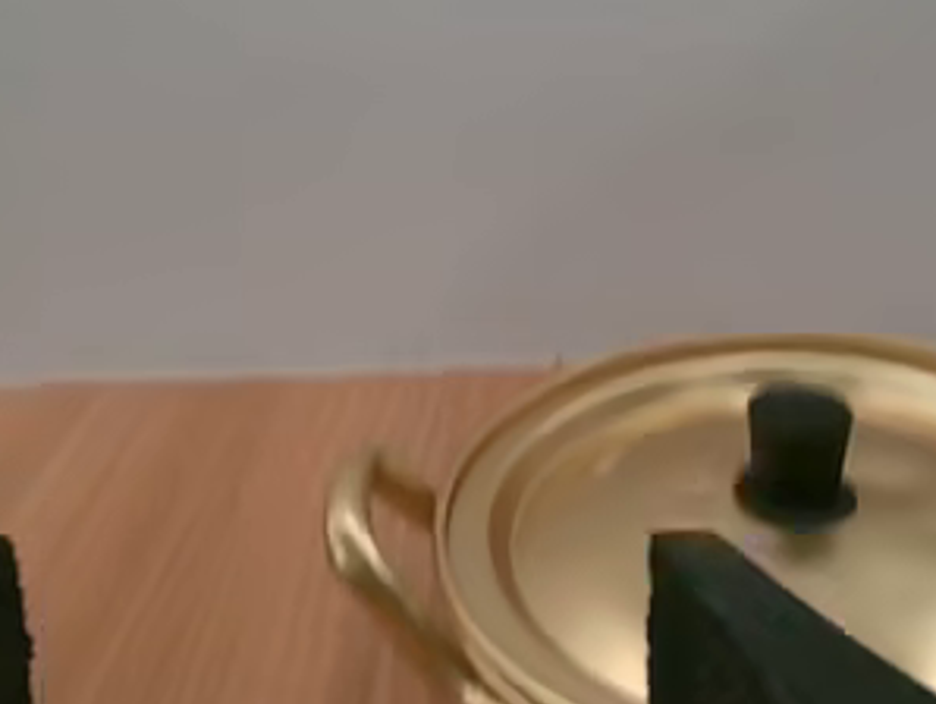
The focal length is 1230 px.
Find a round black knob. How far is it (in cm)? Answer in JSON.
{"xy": [802, 425], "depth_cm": 26.6}
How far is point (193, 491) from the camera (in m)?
0.438
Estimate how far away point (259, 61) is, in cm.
46.9
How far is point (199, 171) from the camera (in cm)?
49.1
